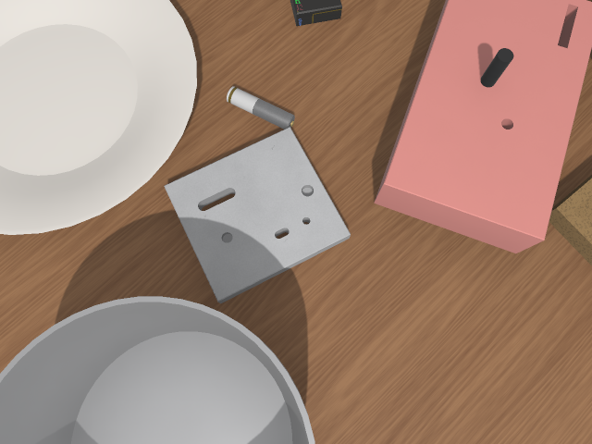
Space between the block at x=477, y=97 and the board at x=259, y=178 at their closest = 0.9 inches
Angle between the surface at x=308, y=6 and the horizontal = 2 deg
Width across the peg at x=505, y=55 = 0.3 inches
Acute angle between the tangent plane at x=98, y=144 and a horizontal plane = 0 deg
